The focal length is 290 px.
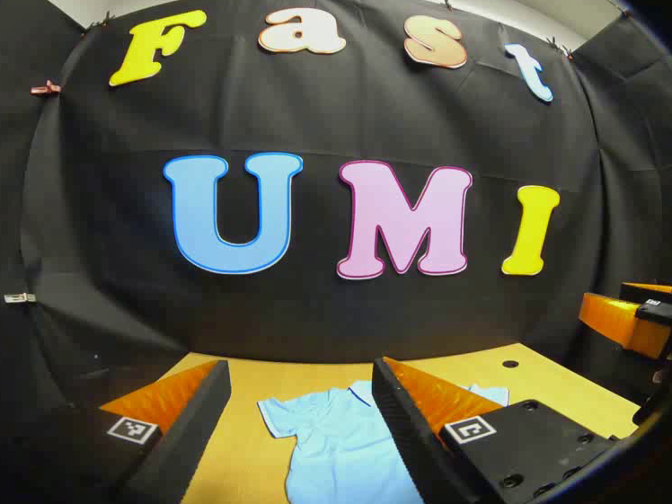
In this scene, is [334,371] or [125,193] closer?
[125,193]

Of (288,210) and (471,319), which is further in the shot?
(471,319)

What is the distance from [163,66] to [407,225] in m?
0.85

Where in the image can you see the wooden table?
(240, 481)

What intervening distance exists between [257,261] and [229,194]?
19.0 centimetres

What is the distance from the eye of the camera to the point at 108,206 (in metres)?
0.58

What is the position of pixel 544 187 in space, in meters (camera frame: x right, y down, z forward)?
(0.656, -0.209, 0.704)

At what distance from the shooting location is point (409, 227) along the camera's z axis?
0.69m

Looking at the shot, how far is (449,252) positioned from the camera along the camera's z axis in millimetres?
713

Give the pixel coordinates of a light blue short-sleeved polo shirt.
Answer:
(339, 461)

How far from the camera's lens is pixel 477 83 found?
0.64 metres

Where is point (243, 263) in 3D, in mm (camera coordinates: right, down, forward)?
(-215, 33, 652)

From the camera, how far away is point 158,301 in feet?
2.13

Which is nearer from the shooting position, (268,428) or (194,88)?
(268,428)

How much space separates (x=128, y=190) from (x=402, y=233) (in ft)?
2.31

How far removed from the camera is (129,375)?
2.056ft

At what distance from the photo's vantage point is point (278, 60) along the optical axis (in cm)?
59.4

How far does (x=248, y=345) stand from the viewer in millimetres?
754

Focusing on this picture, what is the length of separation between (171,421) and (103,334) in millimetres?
796
